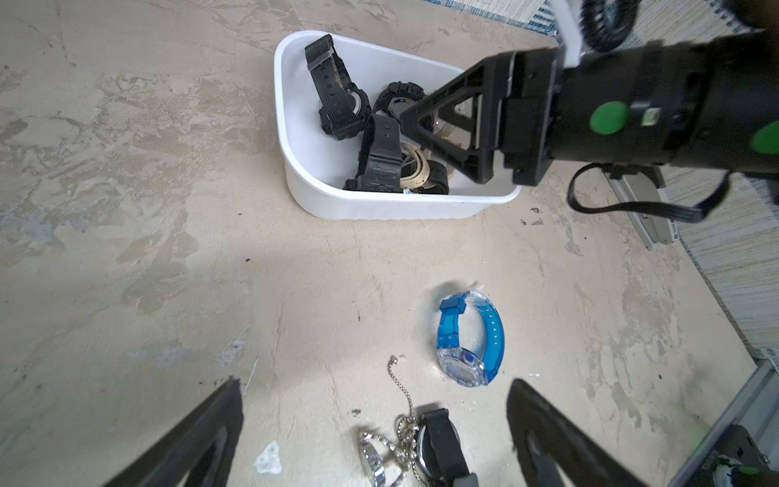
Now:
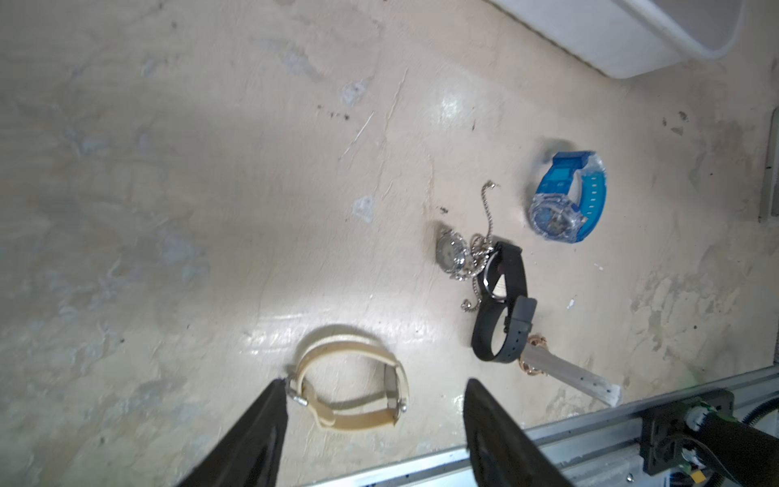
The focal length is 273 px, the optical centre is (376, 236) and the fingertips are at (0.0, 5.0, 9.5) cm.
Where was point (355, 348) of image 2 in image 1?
out of view
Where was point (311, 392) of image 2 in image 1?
out of view
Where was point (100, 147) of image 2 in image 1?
out of view
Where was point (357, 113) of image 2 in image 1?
[241, 367]
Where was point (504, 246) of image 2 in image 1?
[428, 418]
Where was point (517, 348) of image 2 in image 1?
out of view
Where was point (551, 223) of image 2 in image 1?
[461, 373]
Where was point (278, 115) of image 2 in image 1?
[157, 414]
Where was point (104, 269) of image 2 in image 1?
out of view
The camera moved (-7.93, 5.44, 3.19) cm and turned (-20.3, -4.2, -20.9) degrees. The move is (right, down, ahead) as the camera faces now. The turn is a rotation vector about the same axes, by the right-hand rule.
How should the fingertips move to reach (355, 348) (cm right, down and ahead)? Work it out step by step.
In image 1: out of view, so can't triangulate
Depth by eye: about 16.8 cm
Right of the camera: about -1.3 cm
Down from the camera: about 6.5 cm
Offset = (right, down, depth) - fingertips = (-1.3, 6.5, 16.8) - (0.0, 5.0, 9.5) = (-1.3, 1.5, 7.3) cm
Would closing now pinch that exact spot? no
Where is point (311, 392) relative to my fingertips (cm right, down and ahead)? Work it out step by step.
In image 1: out of view, so can't triangulate
Depth by eye: about 17.1 cm
Right of the camera: about -4.0 cm
Down from the camera: about 9.2 cm
Offset = (right, down, depth) - fingertips = (-4.0, 9.2, 17.1) - (0.0, 5.0, 9.5) = (-4.0, 4.2, 7.6) cm
Would closing now pinch that exact spot? no
